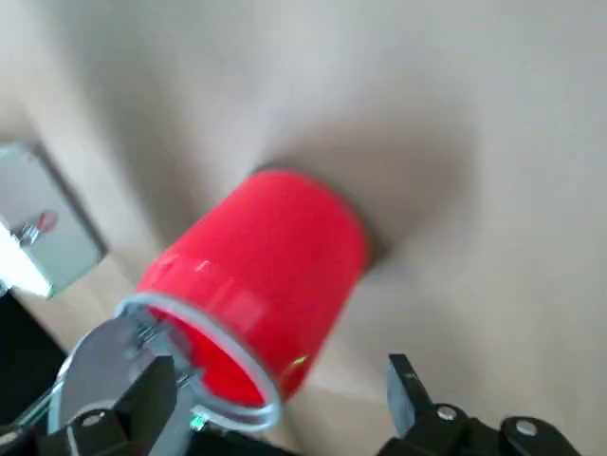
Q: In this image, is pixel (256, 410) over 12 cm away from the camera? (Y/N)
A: Y
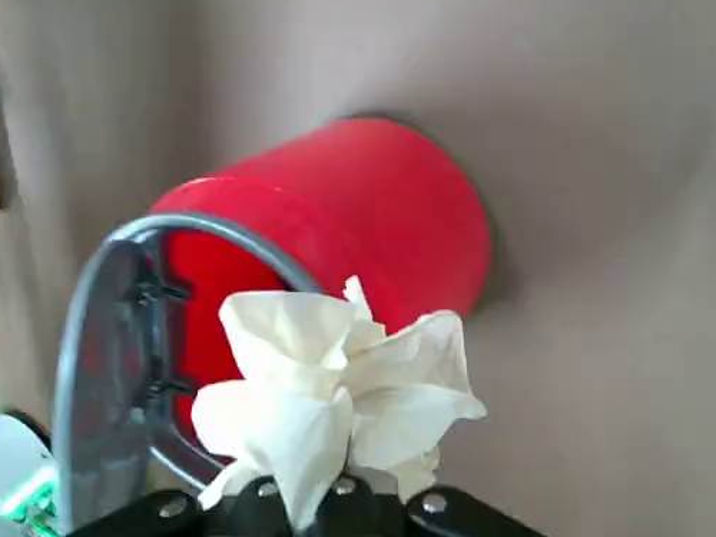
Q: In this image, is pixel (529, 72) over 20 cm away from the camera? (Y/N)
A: Y
